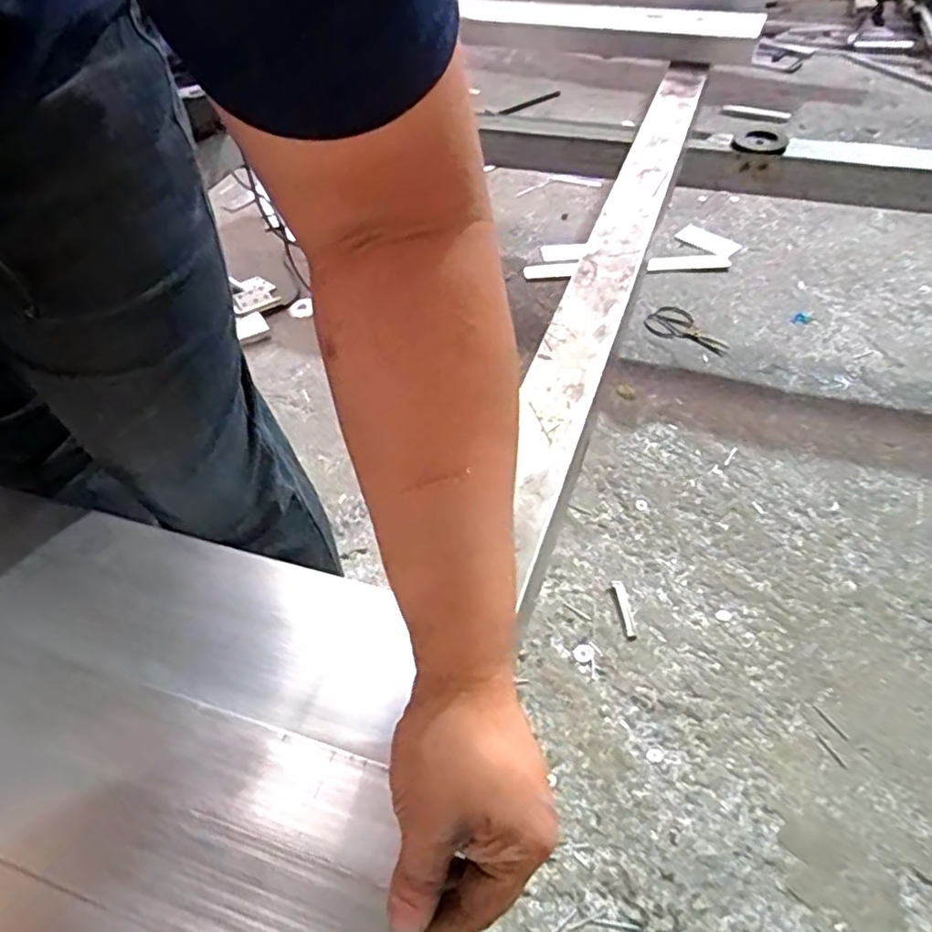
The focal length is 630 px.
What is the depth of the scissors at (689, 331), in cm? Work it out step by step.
Opposite edges: (643, 320), (728, 347)
Real span across the view ≈ 19.2 cm
Apparent span = √((728 - 643)² + (347 - 320)²) = 89 px
Distance = focal length × real span / apparent span = 630 × 19.2 / 89 = 135.9 cm
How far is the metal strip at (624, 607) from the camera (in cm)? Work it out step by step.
Opposite edges: (614, 581), (634, 640)
Real span across the view ≈ 9.6 cm
Apparent span = √((634 - 614)² + (640 - 581)²) = 62 px
Distance = focal length × real span / apparent span = 630 × 9.6 / 62 = 97.5 cm
